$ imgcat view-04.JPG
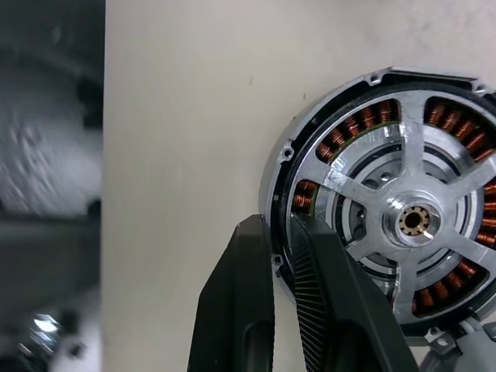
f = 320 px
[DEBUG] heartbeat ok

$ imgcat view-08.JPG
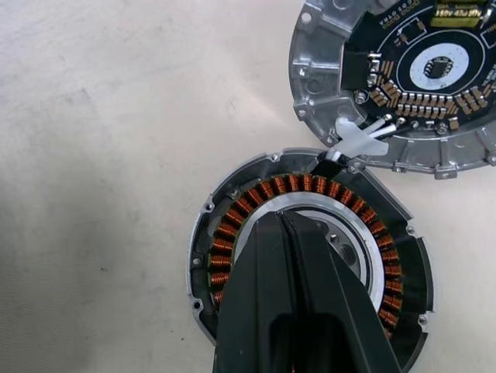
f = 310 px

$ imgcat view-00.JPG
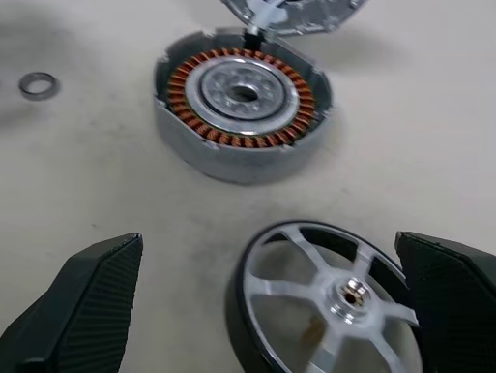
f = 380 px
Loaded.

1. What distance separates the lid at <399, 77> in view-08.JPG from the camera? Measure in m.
0.102 metres
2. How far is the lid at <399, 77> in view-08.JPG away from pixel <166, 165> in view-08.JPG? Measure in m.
0.103 metres
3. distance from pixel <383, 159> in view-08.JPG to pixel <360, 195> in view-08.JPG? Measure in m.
0.019 metres
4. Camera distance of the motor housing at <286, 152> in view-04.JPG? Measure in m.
0.118 metres
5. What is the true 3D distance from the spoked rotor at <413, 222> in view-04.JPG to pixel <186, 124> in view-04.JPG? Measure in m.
0.088 metres
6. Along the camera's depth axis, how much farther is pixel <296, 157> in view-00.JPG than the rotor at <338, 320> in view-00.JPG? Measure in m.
0.058 metres
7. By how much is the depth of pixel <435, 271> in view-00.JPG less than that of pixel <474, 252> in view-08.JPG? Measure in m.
0.072 metres
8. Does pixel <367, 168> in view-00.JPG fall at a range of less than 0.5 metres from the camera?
yes
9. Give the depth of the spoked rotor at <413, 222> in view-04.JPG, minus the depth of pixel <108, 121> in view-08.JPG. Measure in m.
-0.038 metres
